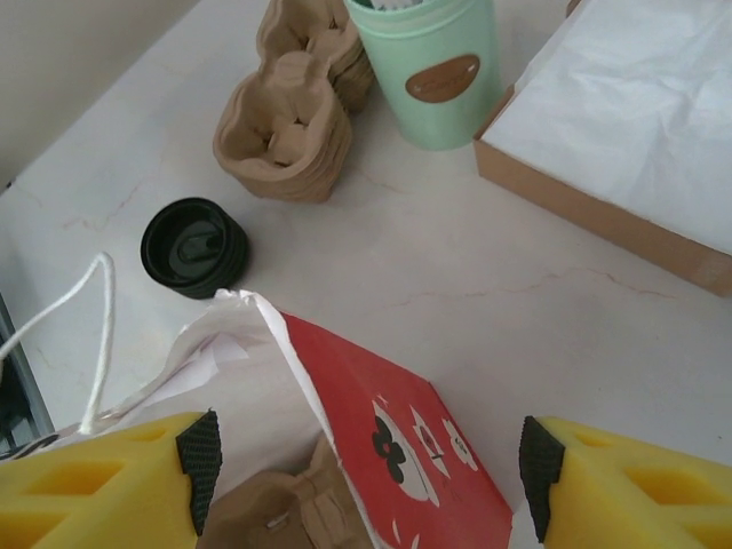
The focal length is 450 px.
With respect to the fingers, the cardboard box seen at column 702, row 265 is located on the right.
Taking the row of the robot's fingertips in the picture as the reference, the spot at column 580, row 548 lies below it.
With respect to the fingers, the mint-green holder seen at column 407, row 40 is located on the right.
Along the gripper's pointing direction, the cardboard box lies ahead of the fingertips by 20 cm.
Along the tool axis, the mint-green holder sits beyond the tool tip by 28 cm.
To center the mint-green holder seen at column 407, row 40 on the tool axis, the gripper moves 3 cm to the right and 8 cm up.
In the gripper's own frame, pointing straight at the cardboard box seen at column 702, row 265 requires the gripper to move down.
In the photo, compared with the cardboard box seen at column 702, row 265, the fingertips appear lower.
